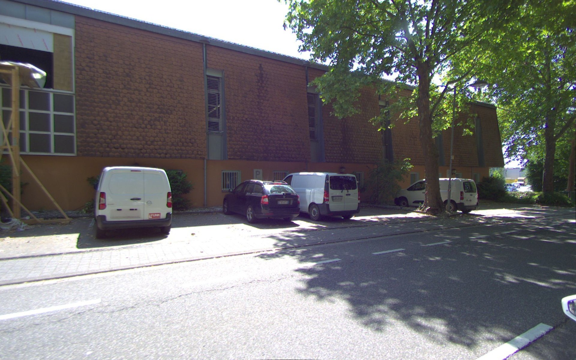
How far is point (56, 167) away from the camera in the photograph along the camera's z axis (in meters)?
11.1

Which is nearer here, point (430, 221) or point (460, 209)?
point (430, 221)

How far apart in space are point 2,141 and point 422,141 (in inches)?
628

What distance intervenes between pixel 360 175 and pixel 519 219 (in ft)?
28.5

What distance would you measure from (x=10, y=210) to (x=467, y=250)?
491 inches

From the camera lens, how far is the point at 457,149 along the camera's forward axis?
23.4 m

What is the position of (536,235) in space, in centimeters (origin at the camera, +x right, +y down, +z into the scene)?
(714, 150, 855)

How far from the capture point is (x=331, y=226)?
10002 millimetres

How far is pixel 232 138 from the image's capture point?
1377cm

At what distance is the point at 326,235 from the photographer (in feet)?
27.5

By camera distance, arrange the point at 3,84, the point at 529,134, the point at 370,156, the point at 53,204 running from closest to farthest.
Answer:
the point at 53,204
the point at 3,84
the point at 370,156
the point at 529,134

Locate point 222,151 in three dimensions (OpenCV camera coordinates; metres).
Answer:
(-3.20, -1.39, 13.91)

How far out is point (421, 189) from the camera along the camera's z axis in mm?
16483

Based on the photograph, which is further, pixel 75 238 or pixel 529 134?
pixel 529 134

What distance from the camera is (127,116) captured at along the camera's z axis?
11.6 meters

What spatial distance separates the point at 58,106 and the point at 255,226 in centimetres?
848

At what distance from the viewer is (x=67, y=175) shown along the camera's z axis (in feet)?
36.9

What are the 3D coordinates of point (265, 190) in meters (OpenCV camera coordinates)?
(-0.84, 0.26, 10.22)

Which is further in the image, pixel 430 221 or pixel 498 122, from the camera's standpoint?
pixel 498 122

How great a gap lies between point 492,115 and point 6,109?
32772 mm

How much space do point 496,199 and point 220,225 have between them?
82.6ft

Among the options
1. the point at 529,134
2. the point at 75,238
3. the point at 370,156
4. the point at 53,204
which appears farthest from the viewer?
the point at 529,134

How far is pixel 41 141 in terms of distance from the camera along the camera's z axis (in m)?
10.6
